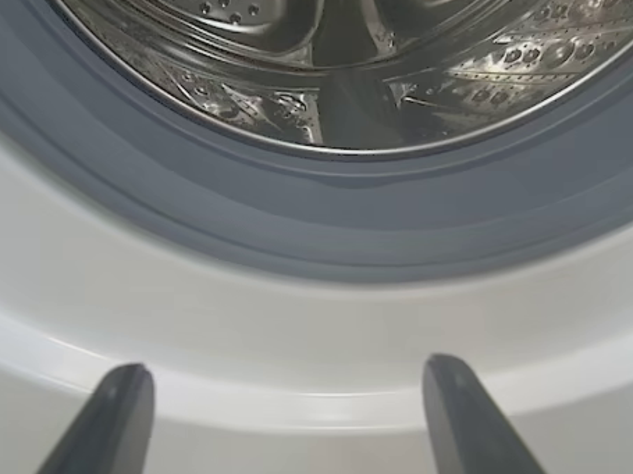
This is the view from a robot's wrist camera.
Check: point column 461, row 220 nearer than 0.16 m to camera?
No.
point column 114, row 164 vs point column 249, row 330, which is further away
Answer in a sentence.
The farther one is point column 249, row 330.
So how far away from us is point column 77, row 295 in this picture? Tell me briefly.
0.265 m or so.
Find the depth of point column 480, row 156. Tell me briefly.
About 0.296 m from the camera.
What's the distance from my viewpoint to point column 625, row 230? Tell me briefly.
Maybe 0.275 m.
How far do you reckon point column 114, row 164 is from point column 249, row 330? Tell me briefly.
Estimated: 0.094 m.
